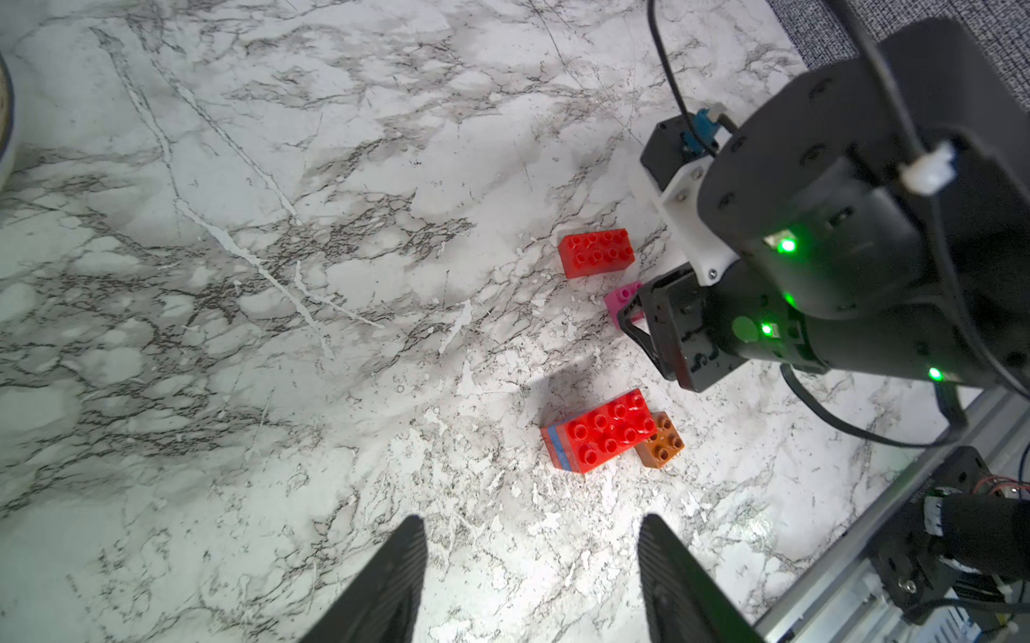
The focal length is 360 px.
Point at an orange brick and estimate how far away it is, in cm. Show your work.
Location: (663, 445)
Edges: (637, 452), (674, 430)
Size in pixels = √((674 - 637)² + (452 - 430)²) = 43 px
Real size ≈ 3.5 cm
Depth = focal length · real size / size in pixels = 360 · 3.5 / 43 = 29.3 cm
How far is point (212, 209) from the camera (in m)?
0.258
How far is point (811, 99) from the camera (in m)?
0.105
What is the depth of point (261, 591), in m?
0.215
